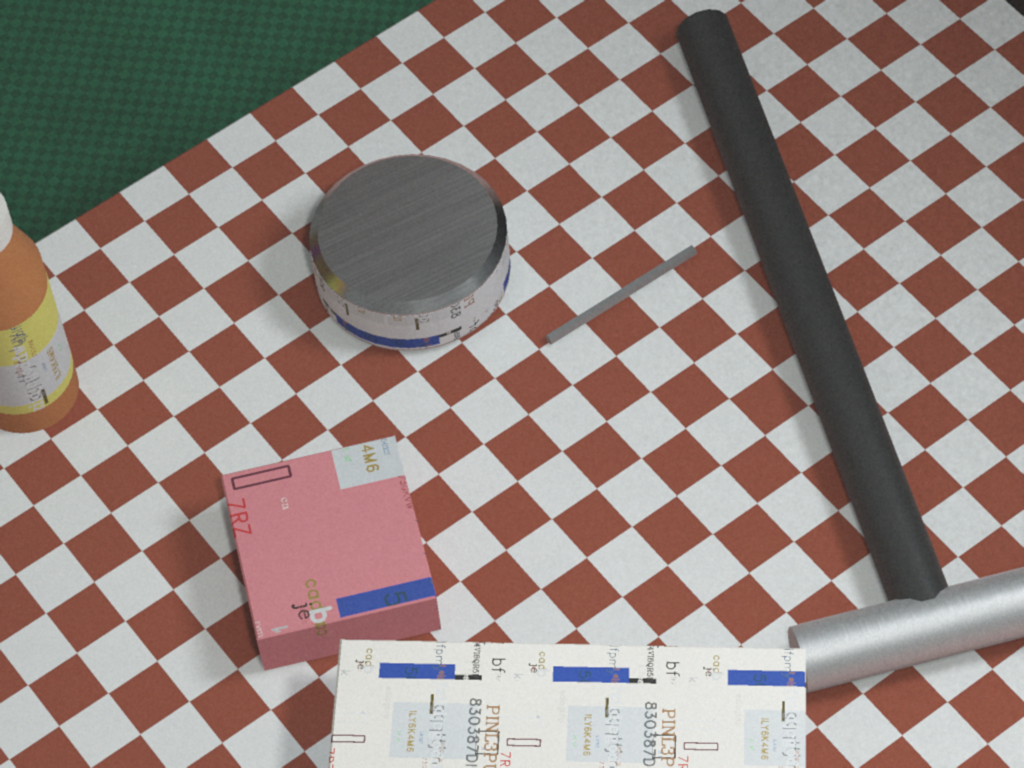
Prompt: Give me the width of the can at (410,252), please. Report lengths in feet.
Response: 0.3 ft

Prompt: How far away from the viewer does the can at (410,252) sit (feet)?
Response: 4.4 ft

